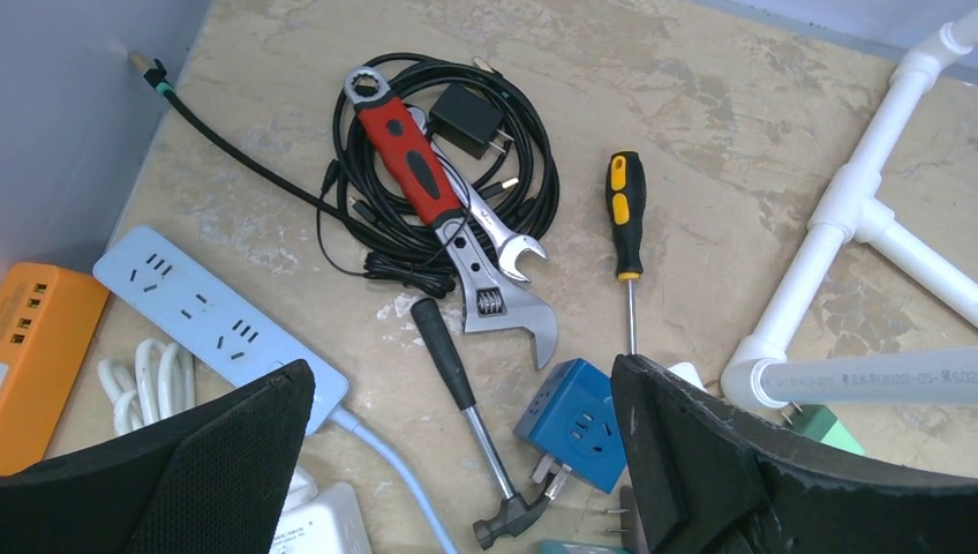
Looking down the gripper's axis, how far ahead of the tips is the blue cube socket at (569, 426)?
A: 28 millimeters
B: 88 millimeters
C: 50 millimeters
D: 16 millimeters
C: 50 millimeters
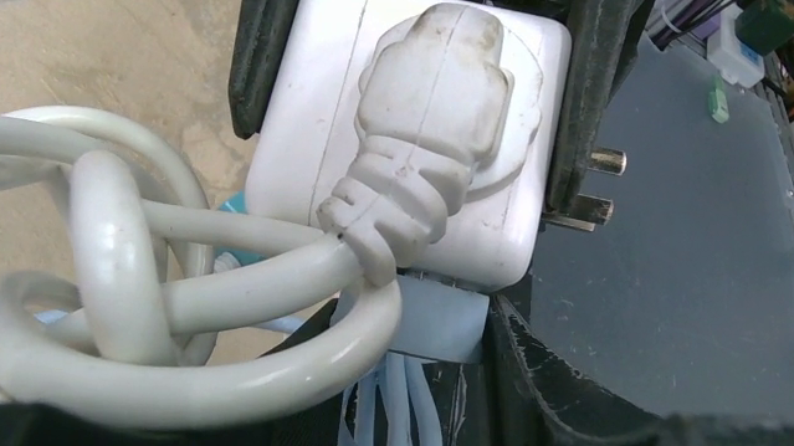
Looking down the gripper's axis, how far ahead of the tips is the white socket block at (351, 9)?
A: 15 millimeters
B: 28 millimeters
A: 15 millimeters
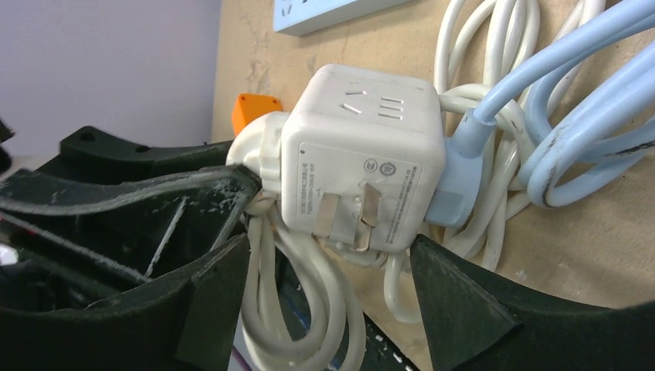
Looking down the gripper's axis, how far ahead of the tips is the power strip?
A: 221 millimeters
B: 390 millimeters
A: 221 millimeters
